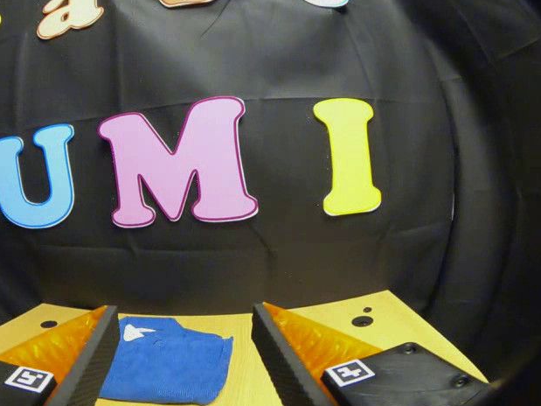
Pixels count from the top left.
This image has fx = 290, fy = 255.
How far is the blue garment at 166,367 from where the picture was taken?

0.46 m

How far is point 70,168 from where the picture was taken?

0.58 m

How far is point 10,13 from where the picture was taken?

0.40 m

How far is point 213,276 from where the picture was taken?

0.69 m

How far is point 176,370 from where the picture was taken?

0.46 m

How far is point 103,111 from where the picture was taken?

0.57 m

